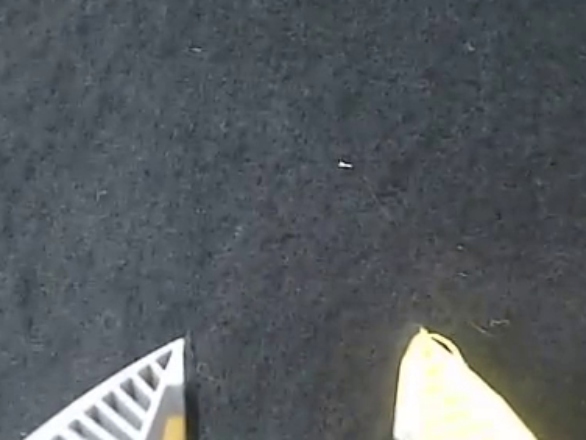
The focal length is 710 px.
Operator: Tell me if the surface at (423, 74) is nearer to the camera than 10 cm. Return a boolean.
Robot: False
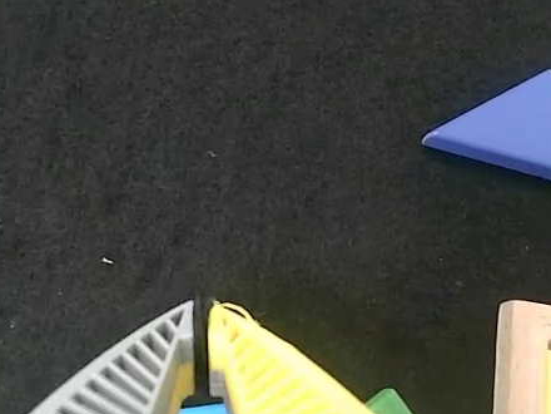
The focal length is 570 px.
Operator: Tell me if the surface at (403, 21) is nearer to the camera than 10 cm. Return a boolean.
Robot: False
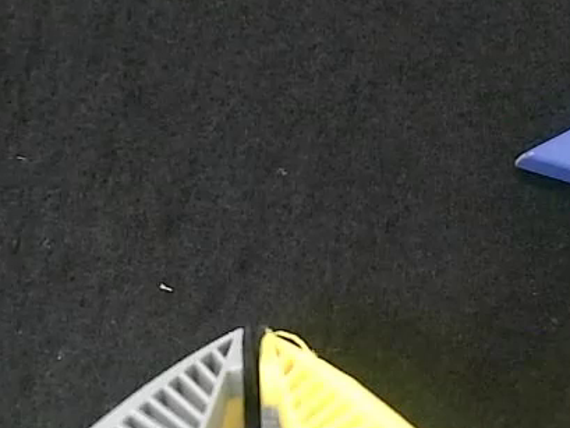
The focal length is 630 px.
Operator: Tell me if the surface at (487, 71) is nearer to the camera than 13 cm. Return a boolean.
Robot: False
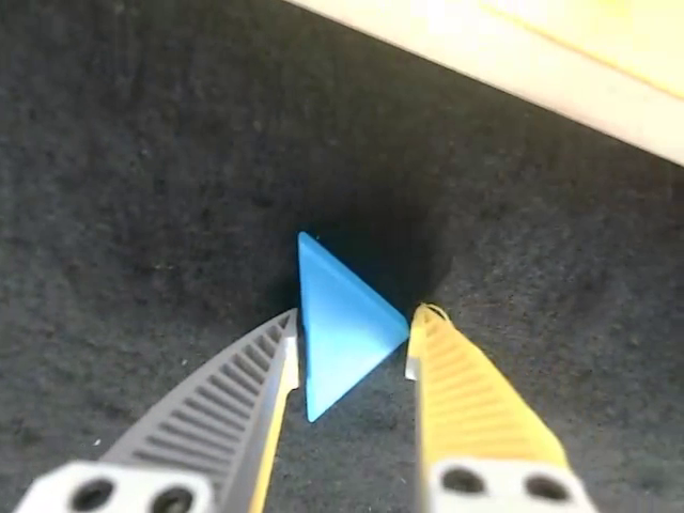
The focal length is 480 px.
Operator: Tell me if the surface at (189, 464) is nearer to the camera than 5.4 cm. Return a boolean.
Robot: False
